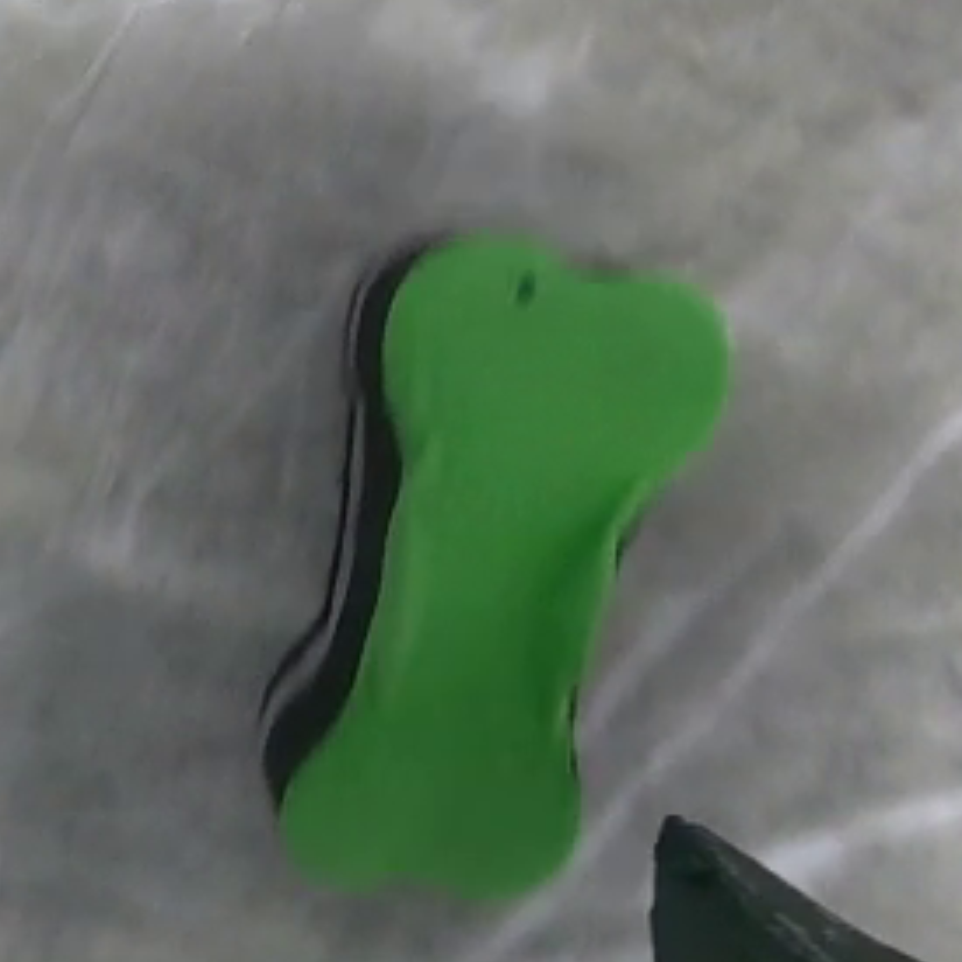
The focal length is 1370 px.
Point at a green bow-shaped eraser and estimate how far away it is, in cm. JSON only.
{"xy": [501, 554], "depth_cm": 14.6}
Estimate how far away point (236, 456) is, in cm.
15.8
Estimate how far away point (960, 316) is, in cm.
16.3
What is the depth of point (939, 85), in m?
0.153
